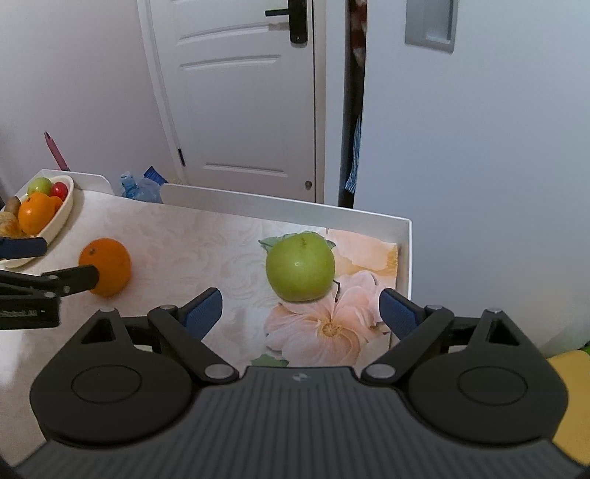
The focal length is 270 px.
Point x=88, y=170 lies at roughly 87.8 centimetres from the camera.
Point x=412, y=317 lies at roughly 9.8 centimetres from the camera.
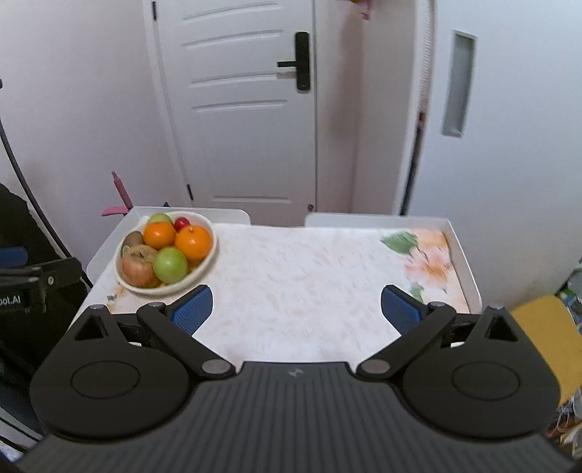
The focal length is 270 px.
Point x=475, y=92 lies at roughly 35.9 centimetres from the camera.
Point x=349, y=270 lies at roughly 42.4 centimetres from the camera.
